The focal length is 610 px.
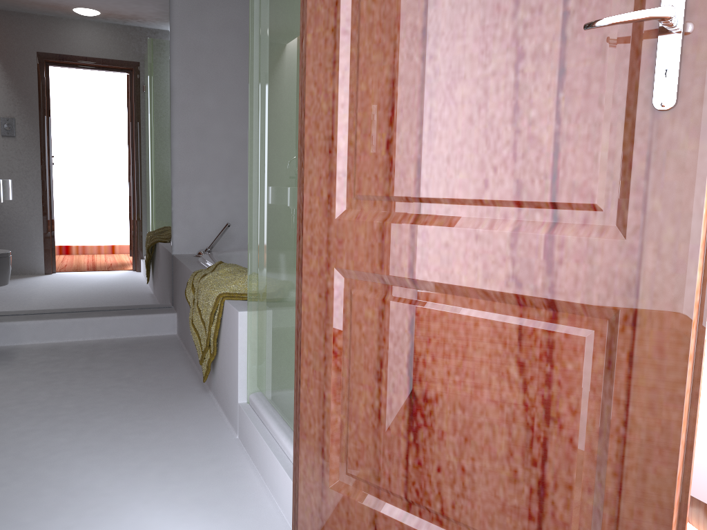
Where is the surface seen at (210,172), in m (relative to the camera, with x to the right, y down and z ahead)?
(-0.87, -0.56, 3.73)

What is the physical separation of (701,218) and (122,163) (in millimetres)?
3326

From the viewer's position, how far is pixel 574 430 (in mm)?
845

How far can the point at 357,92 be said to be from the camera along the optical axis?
1061mm

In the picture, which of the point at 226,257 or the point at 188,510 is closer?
the point at 188,510

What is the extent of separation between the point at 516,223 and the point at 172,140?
3.11 m

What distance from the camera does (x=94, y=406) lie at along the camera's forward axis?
241 centimetres

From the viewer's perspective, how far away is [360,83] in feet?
3.45

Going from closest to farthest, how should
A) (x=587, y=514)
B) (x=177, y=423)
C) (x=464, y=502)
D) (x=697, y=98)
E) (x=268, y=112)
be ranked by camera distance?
(x=697, y=98), (x=587, y=514), (x=464, y=502), (x=268, y=112), (x=177, y=423)

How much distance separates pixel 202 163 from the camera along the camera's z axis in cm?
371

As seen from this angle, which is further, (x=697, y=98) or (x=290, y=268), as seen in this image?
(x=290, y=268)

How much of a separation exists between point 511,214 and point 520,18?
0.27 metres

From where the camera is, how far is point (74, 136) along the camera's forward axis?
339cm

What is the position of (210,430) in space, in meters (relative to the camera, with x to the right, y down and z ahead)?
(-0.52, 0.60, 2.21)

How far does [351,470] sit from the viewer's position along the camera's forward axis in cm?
114

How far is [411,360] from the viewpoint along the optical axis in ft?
3.36

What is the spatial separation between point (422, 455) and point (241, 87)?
3.16 meters

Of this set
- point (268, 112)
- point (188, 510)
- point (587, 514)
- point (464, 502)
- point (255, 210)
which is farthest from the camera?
point (255, 210)

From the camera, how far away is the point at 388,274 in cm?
104

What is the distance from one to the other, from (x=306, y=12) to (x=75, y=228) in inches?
107

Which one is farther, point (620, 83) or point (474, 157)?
point (474, 157)

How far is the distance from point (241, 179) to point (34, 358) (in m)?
1.54

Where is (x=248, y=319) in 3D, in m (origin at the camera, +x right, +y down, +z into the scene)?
(-0.36, 0.19, 2.09)
